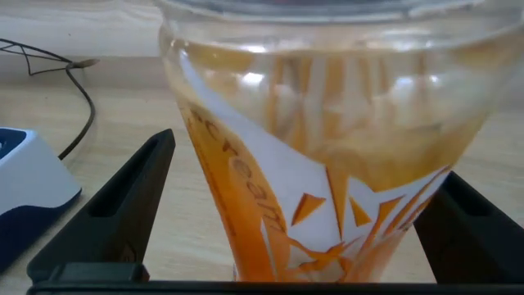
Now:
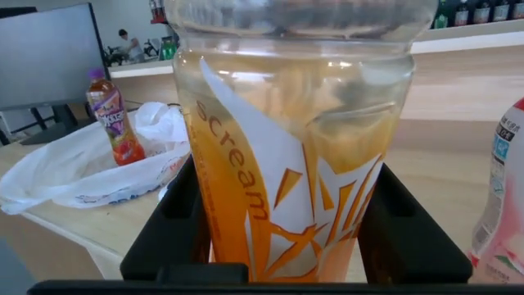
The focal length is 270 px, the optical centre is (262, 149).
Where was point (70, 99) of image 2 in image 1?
out of view
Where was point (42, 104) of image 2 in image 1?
out of view
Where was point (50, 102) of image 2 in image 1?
out of view
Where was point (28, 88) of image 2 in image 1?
out of view
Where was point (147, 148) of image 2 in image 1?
out of view
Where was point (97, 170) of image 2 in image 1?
out of view
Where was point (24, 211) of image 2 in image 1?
out of view
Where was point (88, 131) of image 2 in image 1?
out of view
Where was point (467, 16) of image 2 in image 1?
out of view
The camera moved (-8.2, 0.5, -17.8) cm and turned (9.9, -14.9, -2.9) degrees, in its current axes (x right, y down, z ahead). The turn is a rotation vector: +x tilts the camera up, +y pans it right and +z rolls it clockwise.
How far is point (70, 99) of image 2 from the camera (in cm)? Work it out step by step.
Same point in image 1: out of view, so can't triangulate
Estimated depth ≈ 87.5 cm
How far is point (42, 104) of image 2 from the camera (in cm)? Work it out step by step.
Same point in image 1: out of view, so can't triangulate
Estimated depth ≈ 90.6 cm
